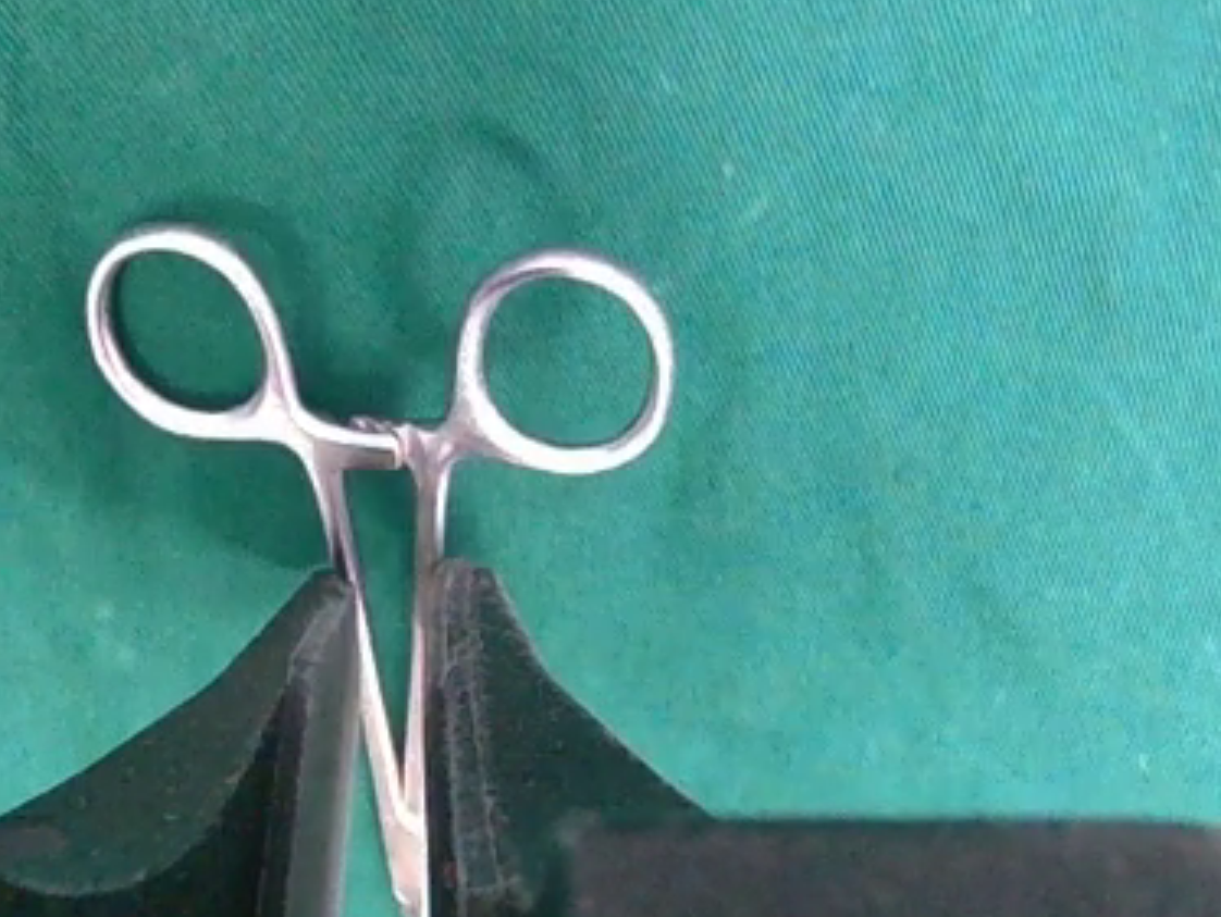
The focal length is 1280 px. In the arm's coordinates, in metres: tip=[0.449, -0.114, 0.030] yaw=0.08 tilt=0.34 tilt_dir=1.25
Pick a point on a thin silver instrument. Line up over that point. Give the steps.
Thin silver instrument: pixel (331, 448)
Going straight down, the gripper lands at: (387, 553)
Error right in the picture ≈ -0.007 m
Error up in the picture ≈ 0.017 m
Picture right, in the arm's axes = (cos(yaw), sin(yaw)) = (cos(0.08), sin(0.08)) = (0.997, 0.080)
Picture up, in the arm's axes = (-sin(yaw), cos(yaw)) = (-0.080, 0.997)
Move = error right × picture right + error up × picture up = -0.007 × (0.997, 0.080) + 0.017 × (-0.080, 0.997) = (-0.008, 0.016) m
Target = tip + move = (0.449, -0.114) + (-0.008, 0.016) = (0.441, -0.098) m
Length of the move = √((-0.008)² + 0.016²) = 0.018 m
Lined up before moving (within 0.02 m)? 0.018 < 0.02, so yes
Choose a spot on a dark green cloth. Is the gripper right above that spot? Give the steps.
Dark green cloth: pixel (990, 11)
Going straight down, the gripper lands at: (387, 553)
Error right in the picture ≈ 0.062 m
Error up in the picture ≈ 0.062 m
Picture right, in the arm's axes = (cos(yaw), sin(yaw)) = (cos(0.08), sin(0.08)) = (0.997, 0.080)
Picture up, in the arm's axes = (-sin(yaw), cos(yaw)) = (-0.080, 0.997)
Move = error right × picture right + error up × picture up = 0.062 × (0.997, 0.080) + 0.062 × (-0.080, 0.997) = (0.057, 0.067) m
Target = tip + move = (0.449, -0.114) + (0.057, 0.067) = (0.506, -0.047) m
Length of the move = √(0.057² + 0.067²) = 0.088 m
Lined up (within 0.02 m)? 0.088 ≥ 0.02, so no
